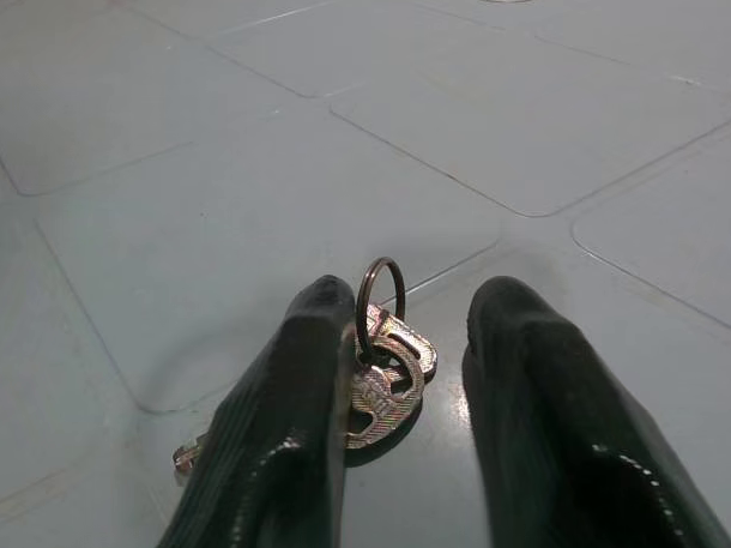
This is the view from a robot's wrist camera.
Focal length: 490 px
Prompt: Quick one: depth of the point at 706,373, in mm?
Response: 97 millimeters

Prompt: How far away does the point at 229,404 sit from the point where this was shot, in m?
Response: 0.077 meters

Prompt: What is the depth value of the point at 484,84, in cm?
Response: 19.6 centimeters

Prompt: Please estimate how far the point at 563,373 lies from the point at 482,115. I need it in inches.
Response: 5.1 inches

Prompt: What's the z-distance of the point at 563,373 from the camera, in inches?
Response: 2.9 inches

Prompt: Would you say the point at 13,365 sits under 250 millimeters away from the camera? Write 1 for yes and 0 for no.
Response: 1

